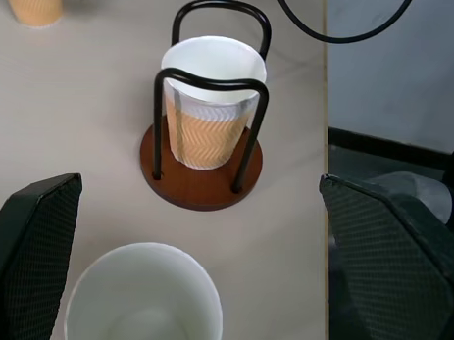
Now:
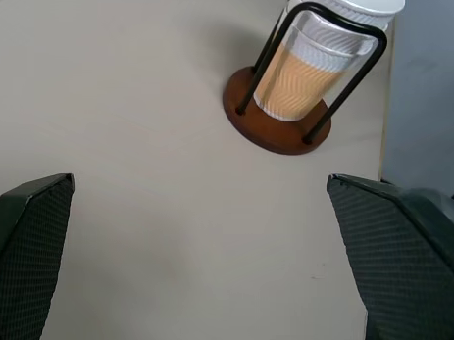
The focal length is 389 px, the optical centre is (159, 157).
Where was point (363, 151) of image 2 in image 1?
[304, 176]
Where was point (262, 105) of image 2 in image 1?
[181, 159]
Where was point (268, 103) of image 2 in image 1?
[185, 158]
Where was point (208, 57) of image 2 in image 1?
[121, 116]
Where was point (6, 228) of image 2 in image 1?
on the gripper
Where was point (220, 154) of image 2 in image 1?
[144, 230]
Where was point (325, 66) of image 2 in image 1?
[219, 117]
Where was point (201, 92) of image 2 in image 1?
[117, 161]
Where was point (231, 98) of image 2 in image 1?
[147, 162]
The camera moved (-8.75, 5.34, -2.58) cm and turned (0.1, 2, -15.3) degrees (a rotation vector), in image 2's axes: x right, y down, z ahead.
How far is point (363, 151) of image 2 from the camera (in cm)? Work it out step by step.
In image 1: (304, 176)
Lens distortion: small
Corrected for the turn = (304, 176) rotated by (-0.1, -2, 15.3) degrees = (279, 212)
Parallax in x = 279 − 363 = -84 px
Pixels from centre = 279 − 159 = 120 px
Depth = (focal length × move right − pixels from centre × move ahead) ÷ parallax = (389 × (-8.75) − 120 × (-2.58)) ÷ (-84) = (-3403.75 − (-309.6)) ÷ (-84) = -3094.15 ÷ (-84) = 36.8 cm
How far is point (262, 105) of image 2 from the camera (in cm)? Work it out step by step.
In image 1: (181, 159)
Lens distortion: small
Corrected for the turn = (181, 159) rotated by (-0.1, -2, 15.3) degrees = (166, 164)
Parallax in x = 166 − 262 = -96 px
Pixels from centre = 166 − 159 = 7 px
Depth = (focal length × move right − pixels from centre × move ahead) ÷ parallax = (389 × (-8.75) − 7 × (-2.58)) ÷ (-96) = (-3403.75 − (-18.06)) ÷ (-96) = -3385.69 ÷ (-96) = 35.3 cm
